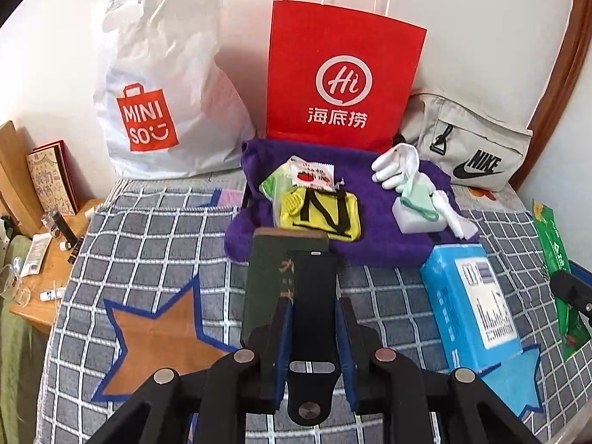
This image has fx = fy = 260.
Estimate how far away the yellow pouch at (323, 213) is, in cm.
33.0
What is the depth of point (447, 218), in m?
0.351
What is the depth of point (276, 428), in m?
0.198
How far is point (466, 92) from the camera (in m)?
0.464
